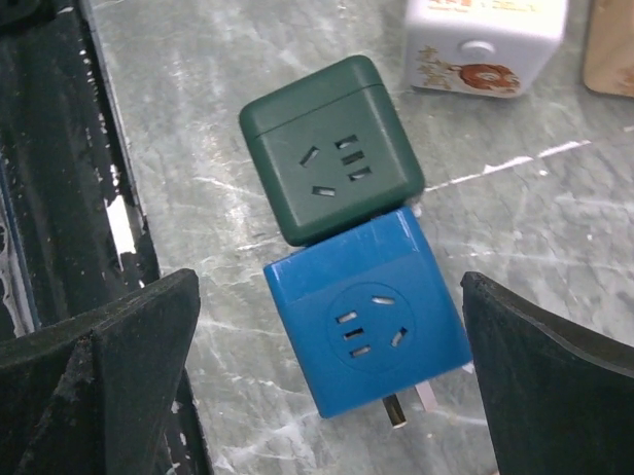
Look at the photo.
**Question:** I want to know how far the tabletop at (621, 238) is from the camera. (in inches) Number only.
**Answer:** 8

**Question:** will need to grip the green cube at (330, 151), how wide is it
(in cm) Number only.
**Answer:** 5

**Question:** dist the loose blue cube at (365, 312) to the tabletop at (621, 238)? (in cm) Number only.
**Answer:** 13

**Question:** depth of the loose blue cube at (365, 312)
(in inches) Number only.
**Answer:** 6

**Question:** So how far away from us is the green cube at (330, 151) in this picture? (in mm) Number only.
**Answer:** 161

